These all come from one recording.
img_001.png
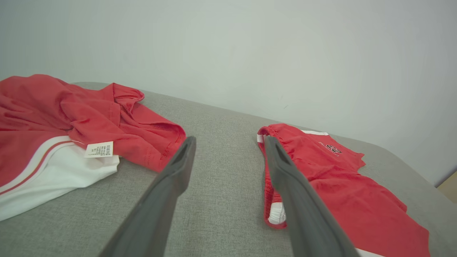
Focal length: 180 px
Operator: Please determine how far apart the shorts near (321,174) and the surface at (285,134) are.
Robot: 3.6 in.
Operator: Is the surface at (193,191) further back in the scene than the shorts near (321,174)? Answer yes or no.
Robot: No.
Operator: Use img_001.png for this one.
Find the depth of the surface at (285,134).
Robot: 13.2 in.
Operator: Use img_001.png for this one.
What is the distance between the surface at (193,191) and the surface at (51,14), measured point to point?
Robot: 26.4 in.
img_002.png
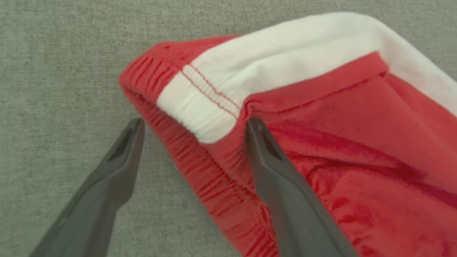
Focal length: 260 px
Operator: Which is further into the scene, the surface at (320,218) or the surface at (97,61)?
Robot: The surface at (97,61).
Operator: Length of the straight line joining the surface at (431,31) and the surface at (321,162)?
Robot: 4.3 in.
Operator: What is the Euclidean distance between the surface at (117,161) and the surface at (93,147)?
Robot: 0.9 in.
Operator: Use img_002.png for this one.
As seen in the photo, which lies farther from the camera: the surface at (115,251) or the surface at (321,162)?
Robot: The surface at (321,162).
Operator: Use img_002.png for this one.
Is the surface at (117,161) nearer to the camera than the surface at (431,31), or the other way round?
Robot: The surface at (117,161).
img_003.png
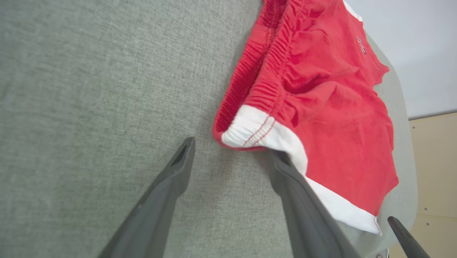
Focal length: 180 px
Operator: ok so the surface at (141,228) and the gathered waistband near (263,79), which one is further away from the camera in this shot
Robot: The gathered waistband near (263,79).
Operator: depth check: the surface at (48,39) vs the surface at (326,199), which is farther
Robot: The surface at (326,199).
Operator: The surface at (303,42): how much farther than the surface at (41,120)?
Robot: 2.7 in.
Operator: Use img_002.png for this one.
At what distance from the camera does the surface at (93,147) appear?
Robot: 3.6 in.
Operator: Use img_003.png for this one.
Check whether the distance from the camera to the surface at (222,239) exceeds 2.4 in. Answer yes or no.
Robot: Yes.
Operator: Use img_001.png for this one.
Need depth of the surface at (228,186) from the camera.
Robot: 9.3 in.
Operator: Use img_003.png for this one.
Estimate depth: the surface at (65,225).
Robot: 2.9 in.
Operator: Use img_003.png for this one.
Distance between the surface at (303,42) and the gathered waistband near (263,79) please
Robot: 2.8 in.
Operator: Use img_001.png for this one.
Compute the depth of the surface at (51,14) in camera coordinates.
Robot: 18.6 in.
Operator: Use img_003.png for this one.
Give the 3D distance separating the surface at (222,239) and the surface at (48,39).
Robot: 5.5 in.
